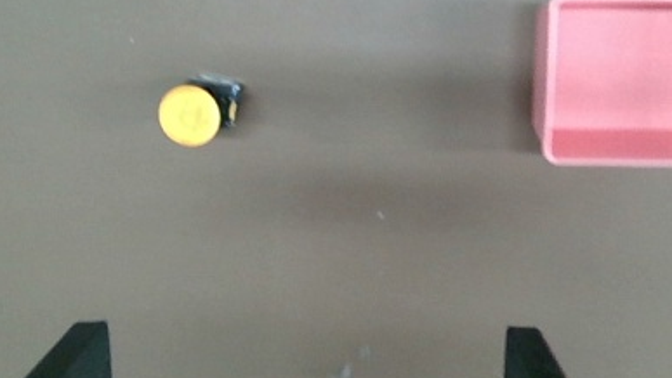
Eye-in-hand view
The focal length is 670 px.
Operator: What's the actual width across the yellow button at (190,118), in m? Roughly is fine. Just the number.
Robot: 0.04
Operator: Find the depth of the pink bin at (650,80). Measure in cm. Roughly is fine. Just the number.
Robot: 49
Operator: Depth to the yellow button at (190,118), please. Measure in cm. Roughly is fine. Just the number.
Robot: 43
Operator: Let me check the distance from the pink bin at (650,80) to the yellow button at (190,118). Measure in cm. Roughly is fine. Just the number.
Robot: 33
